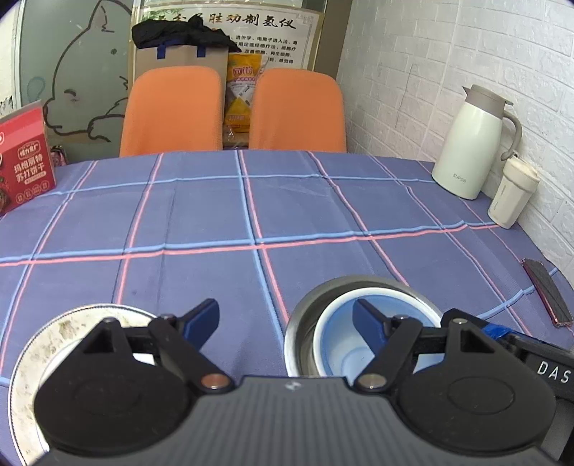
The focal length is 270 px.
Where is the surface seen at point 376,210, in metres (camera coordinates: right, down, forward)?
(0.127, -0.046, 0.410)

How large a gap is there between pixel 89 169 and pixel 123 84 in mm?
1026

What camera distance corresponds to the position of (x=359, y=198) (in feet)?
1.41

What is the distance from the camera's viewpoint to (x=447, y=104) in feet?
2.05

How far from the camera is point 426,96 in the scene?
70.1 centimetres

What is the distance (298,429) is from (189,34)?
124.4 cm

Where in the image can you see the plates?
[34,353]

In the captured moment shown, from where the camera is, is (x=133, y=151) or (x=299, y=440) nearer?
(x=299, y=440)

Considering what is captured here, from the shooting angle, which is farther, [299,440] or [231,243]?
[231,243]

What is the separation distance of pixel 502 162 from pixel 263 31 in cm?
117.5

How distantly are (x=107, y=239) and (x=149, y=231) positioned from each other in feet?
0.19

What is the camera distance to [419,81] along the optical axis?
2.337ft

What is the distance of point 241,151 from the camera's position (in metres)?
0.51

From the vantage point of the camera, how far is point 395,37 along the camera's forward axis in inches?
29.75

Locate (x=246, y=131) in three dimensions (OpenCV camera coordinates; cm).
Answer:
(-23.5, -51.4, 119.0)

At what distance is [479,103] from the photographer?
16.31 inches

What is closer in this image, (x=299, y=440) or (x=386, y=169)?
(x=299, y=440)

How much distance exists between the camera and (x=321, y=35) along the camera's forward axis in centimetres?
107.6
